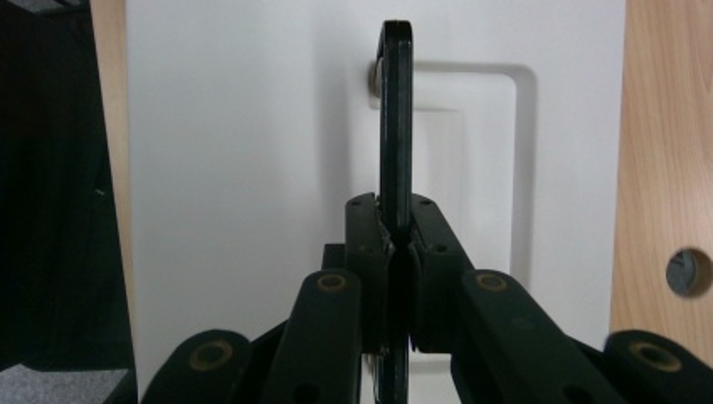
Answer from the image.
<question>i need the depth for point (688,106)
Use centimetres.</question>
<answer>~34.2 centimetres</answer>
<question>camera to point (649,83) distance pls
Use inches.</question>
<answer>~13.4 inches</answer>
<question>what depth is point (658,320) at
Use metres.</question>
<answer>~0.342 metres</answer>
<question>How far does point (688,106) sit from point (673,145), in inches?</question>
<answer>~1.5 inches</answer>
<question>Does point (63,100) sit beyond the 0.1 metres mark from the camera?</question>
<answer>yes</answer>
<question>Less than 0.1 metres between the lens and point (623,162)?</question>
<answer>no</answer>
